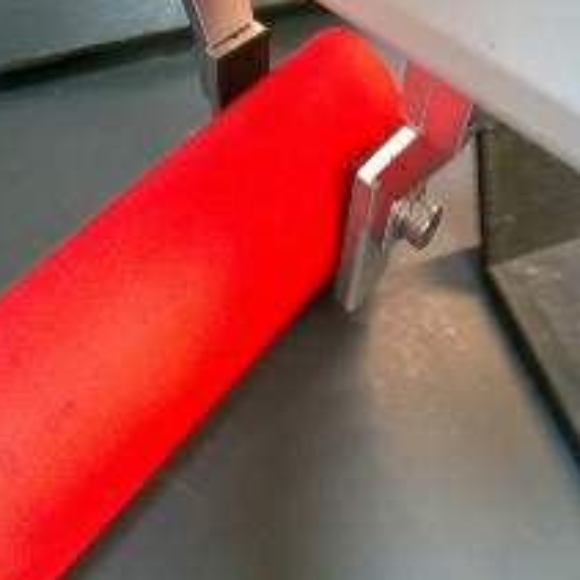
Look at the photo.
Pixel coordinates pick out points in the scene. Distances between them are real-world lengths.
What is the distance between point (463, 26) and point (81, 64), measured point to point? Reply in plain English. Around 0.220 m.
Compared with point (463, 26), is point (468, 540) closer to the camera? no
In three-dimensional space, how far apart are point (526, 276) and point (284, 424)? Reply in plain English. Around 0.092 m.
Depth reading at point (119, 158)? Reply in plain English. Its depth is about 0.190 m.
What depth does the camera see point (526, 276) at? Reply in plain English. It's roughly 0.152 m from the lens.
